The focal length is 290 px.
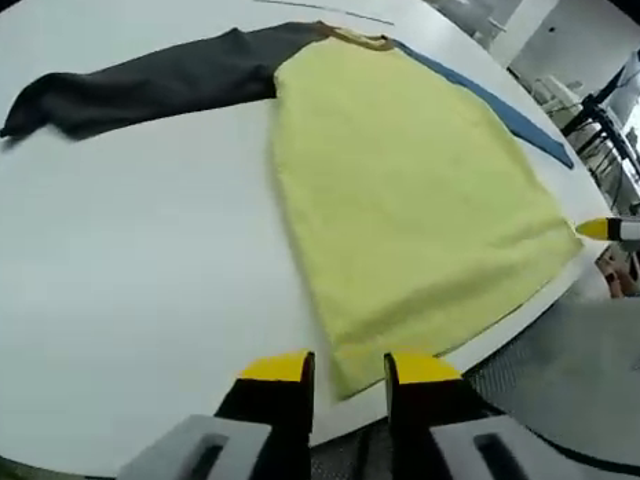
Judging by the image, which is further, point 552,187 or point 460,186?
point 552,187

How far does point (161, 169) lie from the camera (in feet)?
0.557

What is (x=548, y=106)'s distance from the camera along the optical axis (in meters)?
1.663

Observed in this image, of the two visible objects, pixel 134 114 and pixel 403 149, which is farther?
pixel 403 149

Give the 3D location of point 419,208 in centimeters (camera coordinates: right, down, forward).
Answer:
(7.5, -2.4, 21.1)

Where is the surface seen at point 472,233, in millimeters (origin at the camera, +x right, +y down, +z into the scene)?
(125, -5, 216)

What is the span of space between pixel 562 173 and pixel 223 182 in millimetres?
542

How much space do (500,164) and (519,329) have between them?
7.82 inches

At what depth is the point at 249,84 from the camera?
0.229 m

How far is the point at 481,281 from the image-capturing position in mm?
196

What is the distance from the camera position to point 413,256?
188 mm

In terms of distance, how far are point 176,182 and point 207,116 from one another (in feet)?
0.226

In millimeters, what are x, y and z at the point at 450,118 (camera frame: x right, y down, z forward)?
(152, -143, 297)

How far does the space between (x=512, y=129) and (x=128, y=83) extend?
51.9 cm

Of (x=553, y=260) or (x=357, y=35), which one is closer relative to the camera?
(x=553, y=260)

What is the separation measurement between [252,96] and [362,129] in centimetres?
10.1

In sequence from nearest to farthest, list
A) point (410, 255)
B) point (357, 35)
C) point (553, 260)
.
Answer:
point (410, 255) < point (553, 260) < point (357, 35)

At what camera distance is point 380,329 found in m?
0.158

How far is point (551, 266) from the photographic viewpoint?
235 millimetres

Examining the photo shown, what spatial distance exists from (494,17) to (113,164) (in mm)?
4820

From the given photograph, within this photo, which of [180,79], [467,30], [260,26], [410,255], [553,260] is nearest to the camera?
[410,255]

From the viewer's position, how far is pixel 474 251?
207mm

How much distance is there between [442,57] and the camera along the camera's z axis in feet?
1.461
